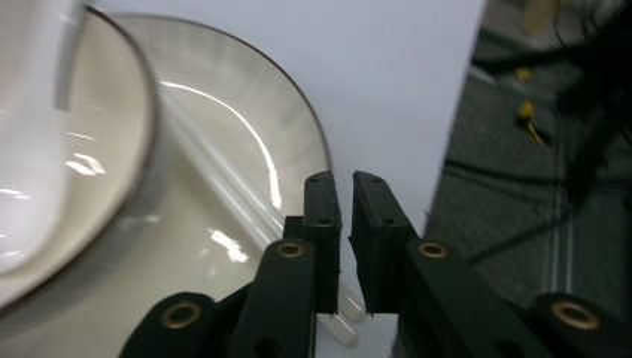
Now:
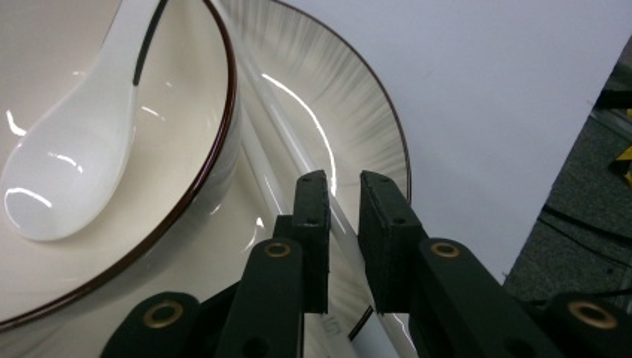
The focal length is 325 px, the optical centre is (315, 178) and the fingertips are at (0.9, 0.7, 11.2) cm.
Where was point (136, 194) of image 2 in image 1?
[86, 214]
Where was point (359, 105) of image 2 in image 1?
[273, 97]
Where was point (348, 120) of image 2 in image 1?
[266, 113]
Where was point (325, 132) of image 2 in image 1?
[253, 126]
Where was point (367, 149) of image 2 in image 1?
[288, 136]
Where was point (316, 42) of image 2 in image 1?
[225, 50]
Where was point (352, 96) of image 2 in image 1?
[265, 91]
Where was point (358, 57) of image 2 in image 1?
[262, 56]
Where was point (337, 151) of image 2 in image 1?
[267, 142]
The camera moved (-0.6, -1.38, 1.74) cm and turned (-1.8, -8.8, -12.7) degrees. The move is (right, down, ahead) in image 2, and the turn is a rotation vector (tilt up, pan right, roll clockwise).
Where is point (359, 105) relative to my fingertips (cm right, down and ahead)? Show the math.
Same point in image 1: (273, 97)
Lens distortion: small
With the camera's turn undone = (273, 97) rotated by (1.8, 8.8, 12.7) degrees = (343, 85)
Parallax in y = 85 - 105 = -20 px
Pixels from centre = 85 - 178 = -93 px
Depth = (focal length * move down - pixels from centre * move ahead) / parallax = (325 * (-1.38) - (-93) * 1.74) / (-20) = (-448.5 - (-161.82)) / (-20) = -286.68 / (-20) = 14.3 cm
Right of the camera = (x - centre x) * depth / focal length = (359 - 315) * 14.3 / 325 = 1.9 cm
Down from the camera = (y - centre y) * depth / focal length = (105 - 178) * 14.3 / 325 = -3.2 cm
Offset = (right, down, depth) - fingertips = (1.9, -3.2, 14.3) - (0.9, 0.7, 11.2) = (1.0, -3.9, 3.1) cm
If I closed now, would that point be between the fingertips? no
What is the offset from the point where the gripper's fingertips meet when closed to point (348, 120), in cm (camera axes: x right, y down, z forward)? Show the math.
Same point in image 1: (266, 113)
Lens distortion: small
With the camera's turn undone = (266, 113) rotated by (1.8, 8.8, 12.7) degrees = (332, 99)
Parallax in y = 99 - 120 = -21 px
Pixels from centre = 99 - 178 = -79 px
Depth = (focal length * move down - pixels from centre * move ahead) / parallax = (325 * (-1.38) - (-79) * 1.74) / (-21) = (-448.5 - (-137.46)) / (-21) = -311.04 / (-21) = 14.8 cm
Right of the camera = (x - centre x) * depth / focal length = (348 - 315) * 14.8 / 325 = 1.5 cm
Down from the camera = (y - centre y) * depth / focal length = (120 - 178) * 14.8 / 325 = -2.6 cm
Offset = (right, down, depth) - fingertips = (1.5, -2.6, 14.8) - (0.9, 0.7, 11.2) = (0.6, -3.3, 3.6) cm
If I closed now, would that point be between the fingertips? no
